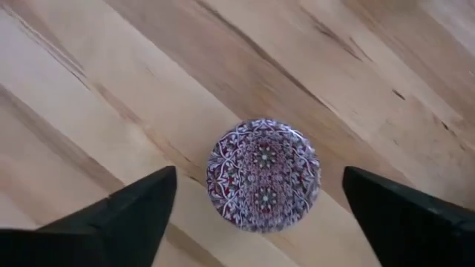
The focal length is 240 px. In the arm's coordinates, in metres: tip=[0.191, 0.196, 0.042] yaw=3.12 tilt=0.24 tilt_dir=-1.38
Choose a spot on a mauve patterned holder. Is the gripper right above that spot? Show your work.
Mauve patterned holder: at (263, 176)
Where the gripper would land: (263, 167)
Offset right in the image ≈ 0.000 m
Offset up in the image ≈ -0.004 m
Image right, in the arm's axes = (cos(yaw), sin(yaw)) = (cos(3.12), sin(3.12)) = (-1.000, 0.022)
Image up, in the arm's axes = (-sin(yaw), cos(yaw)) = (-0.022, -1.000)
Move = offset right * image right + offset up * image up = 0.000 * (-1.000, 0.022) + (-0.004) * (-0.022, -1.000) = (0.000, 0.004) m
Target = tip + move = (0.191, 0.196) + (0.000, 0.004) = (0.191, 0.200) m
Length of the move = sqrt(0.000^2 + 0.004^2) = 0.004 m
Lined up (within 0.02 m)? 0.004 < 0.02, so yes
